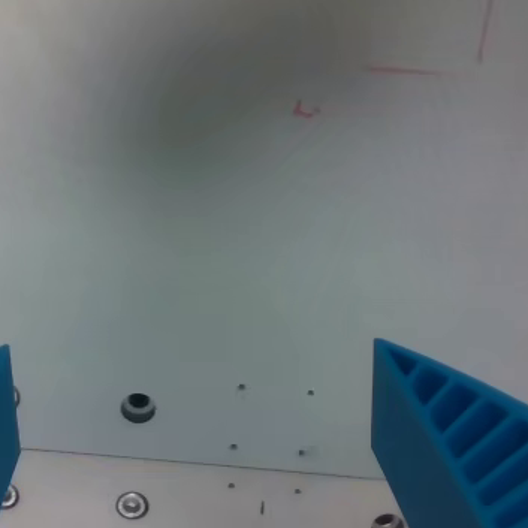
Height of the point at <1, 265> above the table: 0.000 metres
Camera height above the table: 0.419 metres
